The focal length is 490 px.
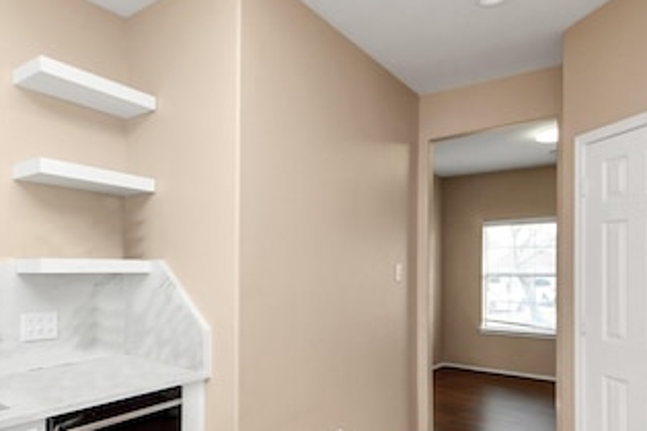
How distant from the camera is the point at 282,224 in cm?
239

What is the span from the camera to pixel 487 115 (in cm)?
389

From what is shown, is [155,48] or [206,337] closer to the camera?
[206,337]

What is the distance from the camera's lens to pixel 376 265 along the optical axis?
131 inches

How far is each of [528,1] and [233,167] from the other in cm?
180

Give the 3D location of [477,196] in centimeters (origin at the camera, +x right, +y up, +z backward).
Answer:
(197, 21, -734)

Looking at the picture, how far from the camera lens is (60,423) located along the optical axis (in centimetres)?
146

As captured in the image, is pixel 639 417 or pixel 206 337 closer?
pixel 206 337

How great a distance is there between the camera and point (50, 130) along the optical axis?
83.9 inches

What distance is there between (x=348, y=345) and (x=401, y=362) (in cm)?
88

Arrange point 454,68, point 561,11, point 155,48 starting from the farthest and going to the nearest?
point 454,68 → point 561,11 → point 155,48

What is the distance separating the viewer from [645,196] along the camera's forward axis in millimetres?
2645

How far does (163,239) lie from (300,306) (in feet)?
2.56

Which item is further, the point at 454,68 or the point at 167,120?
the point at 454,68

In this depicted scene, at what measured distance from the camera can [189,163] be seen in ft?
7.40

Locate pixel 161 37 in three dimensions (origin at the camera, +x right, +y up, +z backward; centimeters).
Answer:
(-84, 89, -245)

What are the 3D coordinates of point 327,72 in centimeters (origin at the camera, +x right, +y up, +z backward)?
(-2, 77, -288)

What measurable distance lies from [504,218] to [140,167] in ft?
18.6

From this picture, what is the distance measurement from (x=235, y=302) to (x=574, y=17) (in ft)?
7.92

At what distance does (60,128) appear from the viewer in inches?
85.7

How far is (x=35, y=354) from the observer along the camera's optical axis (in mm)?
1968

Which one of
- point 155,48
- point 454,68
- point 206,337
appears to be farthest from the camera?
point 454,68

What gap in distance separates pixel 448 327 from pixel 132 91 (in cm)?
617
